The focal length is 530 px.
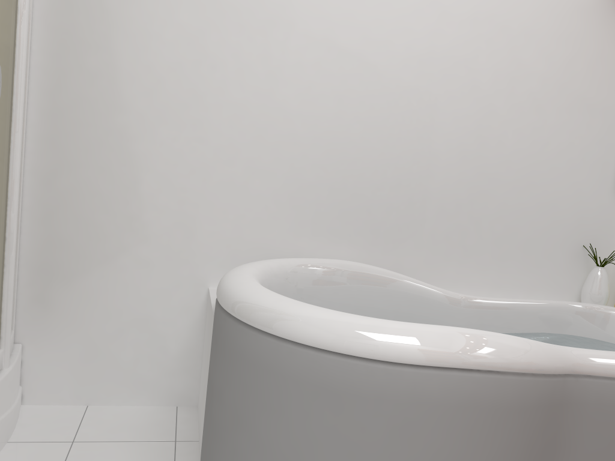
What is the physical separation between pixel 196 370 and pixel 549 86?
190cm

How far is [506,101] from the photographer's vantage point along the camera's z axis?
2257 millimetres

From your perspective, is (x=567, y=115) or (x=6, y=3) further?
(x=567, y=115)

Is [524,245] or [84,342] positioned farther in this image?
[524,245]

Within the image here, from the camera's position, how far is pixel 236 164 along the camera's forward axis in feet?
6.71

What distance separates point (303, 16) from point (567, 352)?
147 cm

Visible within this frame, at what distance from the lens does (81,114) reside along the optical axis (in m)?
1.90

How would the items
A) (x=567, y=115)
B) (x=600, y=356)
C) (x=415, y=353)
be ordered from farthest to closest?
1. (x=567, y=115)
2. (x=600, y=356)
3. (x=415, y=353)

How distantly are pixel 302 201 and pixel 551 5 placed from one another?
4.41ft

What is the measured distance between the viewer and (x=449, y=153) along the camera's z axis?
87.9 inches

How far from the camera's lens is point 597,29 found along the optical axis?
2.31 metres

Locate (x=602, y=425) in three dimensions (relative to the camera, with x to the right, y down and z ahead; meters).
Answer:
(0.82, 0.54, 1.47)

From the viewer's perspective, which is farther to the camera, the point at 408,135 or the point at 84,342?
the point at 408,135

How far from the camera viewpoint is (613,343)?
2.15 meters

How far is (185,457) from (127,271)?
2.30ft

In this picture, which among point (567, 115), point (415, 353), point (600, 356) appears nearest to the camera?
point (415, 353)

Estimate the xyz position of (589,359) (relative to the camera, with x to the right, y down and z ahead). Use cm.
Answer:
(77, 35, 145)

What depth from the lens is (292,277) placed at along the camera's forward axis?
1.91m

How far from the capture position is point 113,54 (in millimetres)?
1901

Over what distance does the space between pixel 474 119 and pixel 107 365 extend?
5.82 feet

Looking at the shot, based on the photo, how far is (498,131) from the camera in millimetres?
2266

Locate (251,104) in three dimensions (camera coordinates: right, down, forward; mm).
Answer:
(-212, -482, 2029)

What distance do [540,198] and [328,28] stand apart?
1.18 meters
